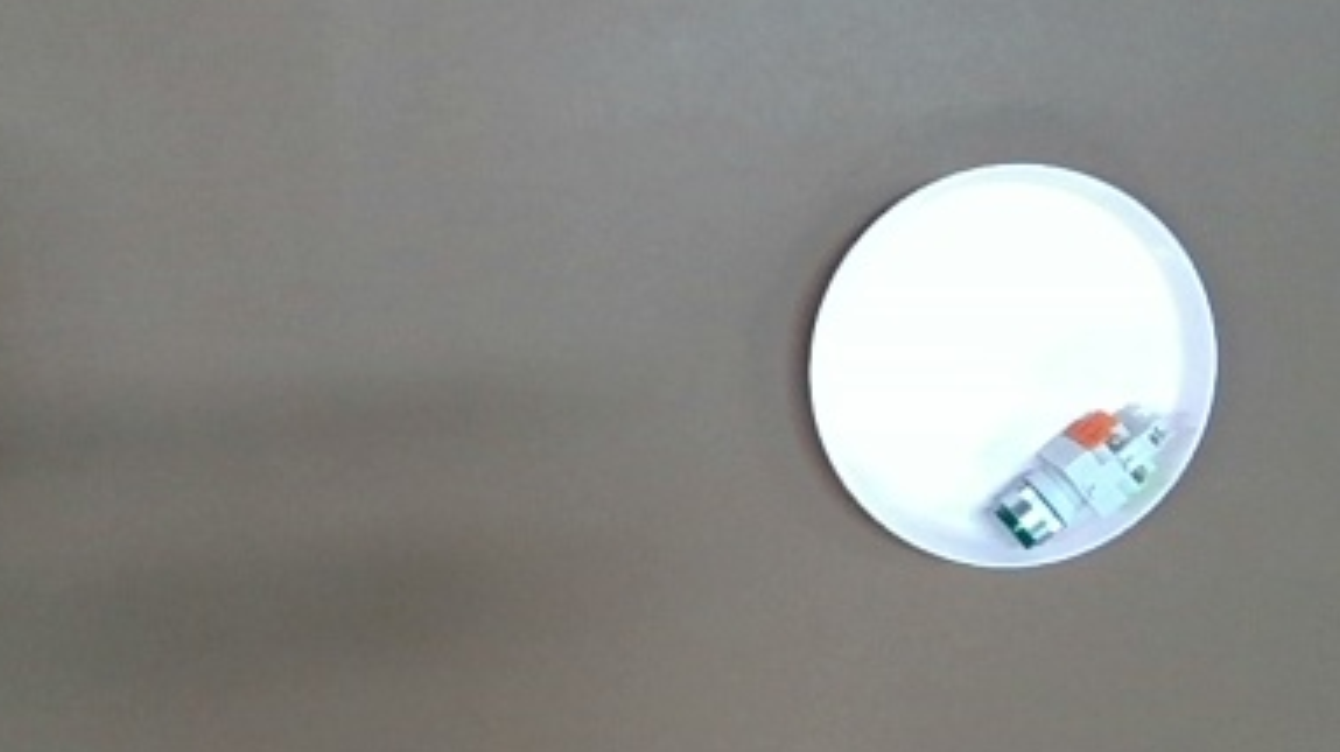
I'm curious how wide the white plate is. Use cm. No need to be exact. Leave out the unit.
19
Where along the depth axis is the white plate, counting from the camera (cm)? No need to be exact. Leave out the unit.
62
